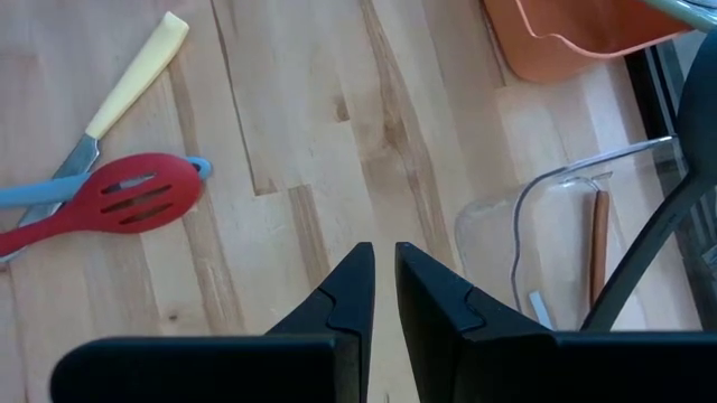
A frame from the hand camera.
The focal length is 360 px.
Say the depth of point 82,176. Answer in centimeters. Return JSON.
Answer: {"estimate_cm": 25.9}
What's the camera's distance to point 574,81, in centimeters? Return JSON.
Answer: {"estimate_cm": 33.4}
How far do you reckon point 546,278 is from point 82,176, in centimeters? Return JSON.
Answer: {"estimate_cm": 37.2}
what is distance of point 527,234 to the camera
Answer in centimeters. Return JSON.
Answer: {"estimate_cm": 31.3}
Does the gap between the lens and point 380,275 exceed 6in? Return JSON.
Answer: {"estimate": true}
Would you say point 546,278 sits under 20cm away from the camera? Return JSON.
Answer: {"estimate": false}
